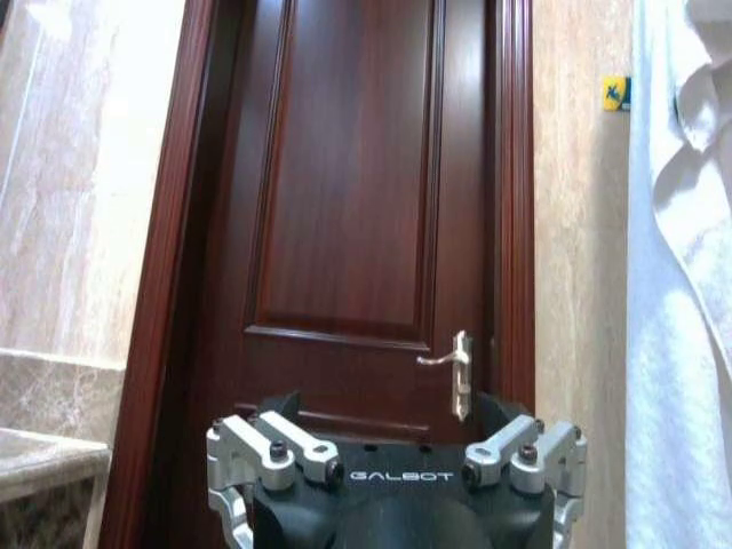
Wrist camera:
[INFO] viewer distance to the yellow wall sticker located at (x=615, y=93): 0.840 metres
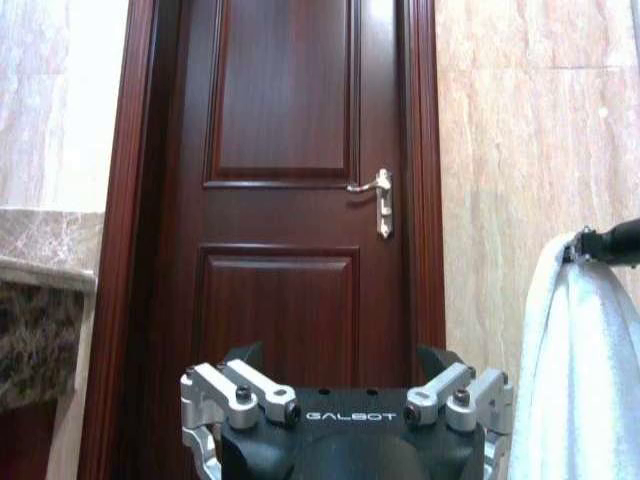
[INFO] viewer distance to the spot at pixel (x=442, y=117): 0.837 metres
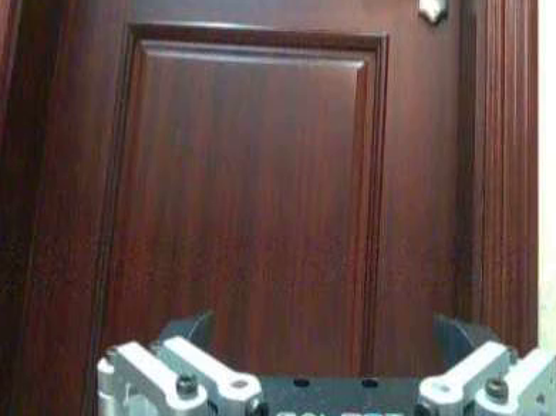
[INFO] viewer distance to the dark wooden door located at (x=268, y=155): 0.752 metres
